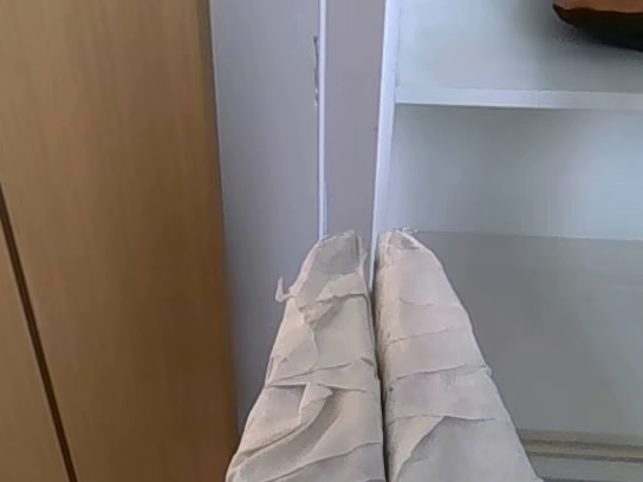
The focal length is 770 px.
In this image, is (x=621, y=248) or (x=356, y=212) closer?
(x=356, y=212)

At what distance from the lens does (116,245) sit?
0.601 metres

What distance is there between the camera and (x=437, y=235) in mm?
1419

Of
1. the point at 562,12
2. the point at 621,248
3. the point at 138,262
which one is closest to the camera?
the point at 138,262

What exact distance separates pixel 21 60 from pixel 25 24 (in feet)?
0.083

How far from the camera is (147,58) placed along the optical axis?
0.526 metres

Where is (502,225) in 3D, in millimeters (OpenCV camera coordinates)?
(321, -26, 1411)

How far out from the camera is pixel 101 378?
0.674 metres

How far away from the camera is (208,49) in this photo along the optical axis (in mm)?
540

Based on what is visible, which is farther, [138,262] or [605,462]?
[605,462]

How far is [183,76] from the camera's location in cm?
53.2

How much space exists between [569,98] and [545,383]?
47.8 cm

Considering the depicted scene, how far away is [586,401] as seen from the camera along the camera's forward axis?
108.2 cm

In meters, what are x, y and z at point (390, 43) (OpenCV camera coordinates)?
(0.063, -0.183, 0.743)

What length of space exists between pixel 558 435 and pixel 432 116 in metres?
0.555

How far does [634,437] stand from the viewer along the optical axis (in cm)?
102.9

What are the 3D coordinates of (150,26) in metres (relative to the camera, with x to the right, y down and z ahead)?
(-0.113, -0.140, 0.517)

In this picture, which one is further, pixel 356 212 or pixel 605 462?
pixel 605 462

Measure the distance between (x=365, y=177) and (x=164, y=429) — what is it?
29.9 centimetres

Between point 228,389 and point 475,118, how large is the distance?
780mm

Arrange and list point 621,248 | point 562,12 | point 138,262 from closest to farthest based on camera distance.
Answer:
point 138,262, point 562,12, point 621,248

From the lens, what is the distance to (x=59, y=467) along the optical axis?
750 millimetres

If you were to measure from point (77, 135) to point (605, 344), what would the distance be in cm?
89.7
